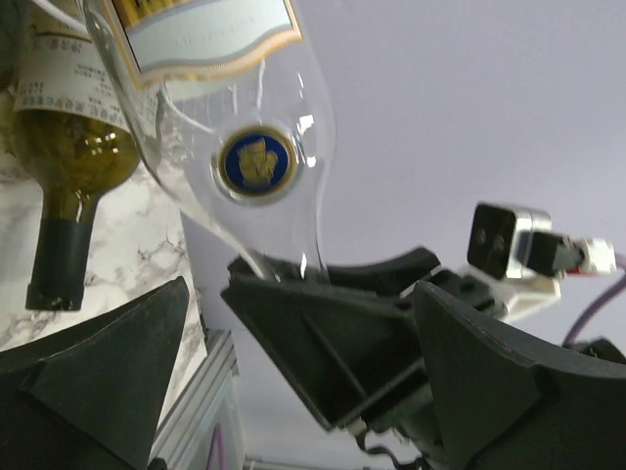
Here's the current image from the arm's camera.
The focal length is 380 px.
is the white label at (64,77) on the gripper's right side
Answer:
no
How distant is the bottle at (72,141) from the gripper fingertips in inches? Reply in plain English.
Answer:
The bottle at (72,141) lies roughly 6.9 in from the fingertips.
How far must you still advance to be level with the white label at (64,77) in inches? Reply in plain English.
Answer:
Looking down the gripper's axis, the fingertips are behind the white label at (64,77) by 5.2 in.
